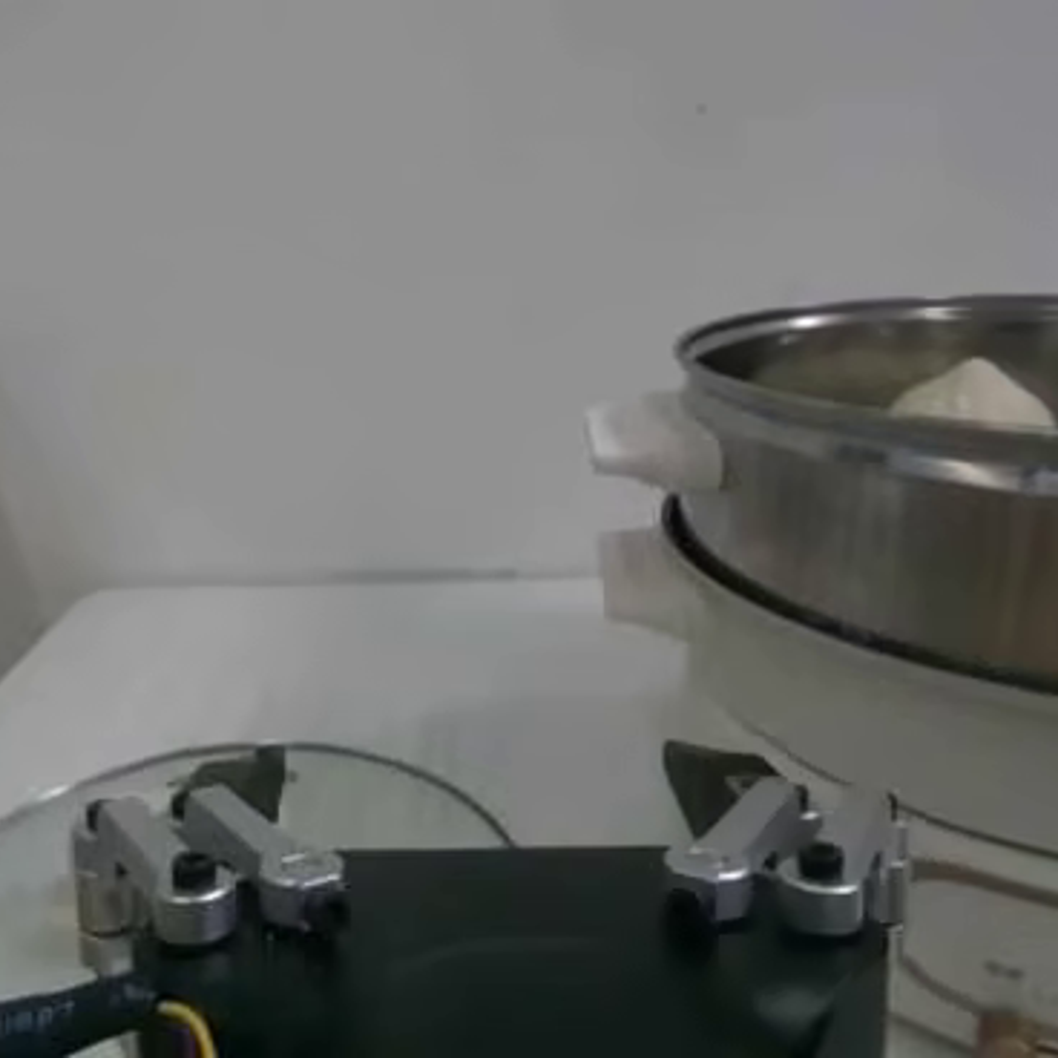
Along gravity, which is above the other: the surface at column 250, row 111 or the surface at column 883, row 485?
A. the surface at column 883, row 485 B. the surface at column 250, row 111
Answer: B. the surface at column 250, row 111
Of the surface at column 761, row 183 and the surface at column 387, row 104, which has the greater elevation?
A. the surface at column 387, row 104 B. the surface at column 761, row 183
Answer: A. the surface at column 387, row 104
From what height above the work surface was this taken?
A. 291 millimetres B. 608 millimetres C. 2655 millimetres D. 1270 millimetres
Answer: A. 291 millimetres
